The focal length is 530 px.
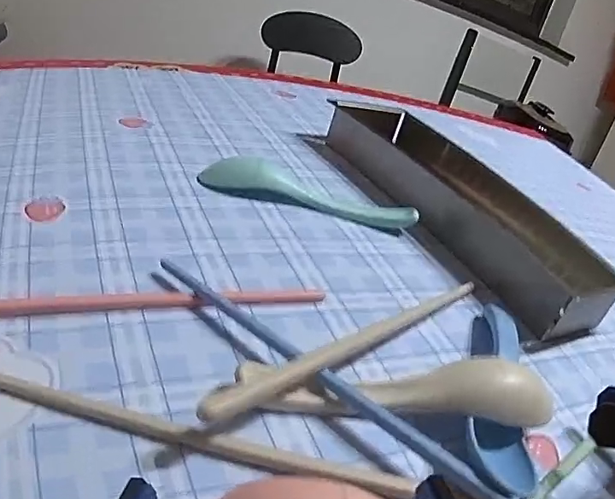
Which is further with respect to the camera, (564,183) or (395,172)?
(564,183)

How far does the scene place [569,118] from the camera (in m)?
2.00

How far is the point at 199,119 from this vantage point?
1.492 feet

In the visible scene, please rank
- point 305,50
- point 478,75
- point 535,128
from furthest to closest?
point 478,75 > point 535,128 > point 305,50

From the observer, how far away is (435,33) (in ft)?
5.11

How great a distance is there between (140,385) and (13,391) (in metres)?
0.05

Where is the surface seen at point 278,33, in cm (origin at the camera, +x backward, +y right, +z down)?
(-121.3, -6.4, -53.3)

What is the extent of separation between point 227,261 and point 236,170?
9.0 centimetres

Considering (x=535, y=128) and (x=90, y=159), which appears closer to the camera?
(x=90, y=159)

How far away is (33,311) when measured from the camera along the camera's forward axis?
0.672 ft

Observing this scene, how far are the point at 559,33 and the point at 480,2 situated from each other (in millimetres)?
360

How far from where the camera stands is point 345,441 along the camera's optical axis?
19.5cm

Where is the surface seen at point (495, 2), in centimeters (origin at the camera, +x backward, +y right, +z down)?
(-171.6, 68.4, -94.3)

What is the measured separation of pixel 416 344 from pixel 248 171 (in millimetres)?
159

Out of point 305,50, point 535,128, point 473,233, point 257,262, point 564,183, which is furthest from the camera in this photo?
point 535,128

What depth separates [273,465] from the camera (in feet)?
0.57

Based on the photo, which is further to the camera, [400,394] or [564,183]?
[564,183]

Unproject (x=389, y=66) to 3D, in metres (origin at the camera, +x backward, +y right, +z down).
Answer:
(-1.568, 0.254, -0.581)

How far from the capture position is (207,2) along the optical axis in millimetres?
1244

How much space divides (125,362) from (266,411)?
6.0 cm

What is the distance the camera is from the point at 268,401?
195mm

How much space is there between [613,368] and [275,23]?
1.13 metres

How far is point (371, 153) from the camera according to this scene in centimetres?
42.5
